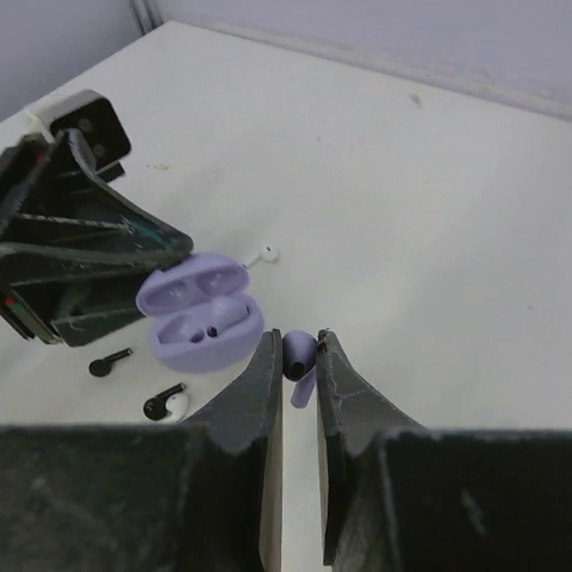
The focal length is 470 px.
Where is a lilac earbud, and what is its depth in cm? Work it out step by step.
Location: (228, 310)
Endpoints: (209, 315), (245, 317)
Apparent span = √((245 - 209)² + (317 - 315)²) = 36 px
Real span ≈ 1.5 cm
Distance = focal length × real span / apparent span = 470 × 1.5 / 36 = 19.6 cm
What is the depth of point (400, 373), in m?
0.327
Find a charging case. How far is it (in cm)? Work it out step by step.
Location: (174, 294)
Endpoints: (181, 264), (220, 369)
Apparent span = √((220 - 181)² + (369 - 264)²) = 112 px
Real span ≈ 4.9 cm
Distance = focal length × real span / apparent span = 470 × 4.9 / 112 = 20.6 cm
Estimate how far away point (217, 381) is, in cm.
33.9
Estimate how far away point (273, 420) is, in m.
0.081
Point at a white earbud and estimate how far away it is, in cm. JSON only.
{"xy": [269, 253], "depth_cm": 40.4}
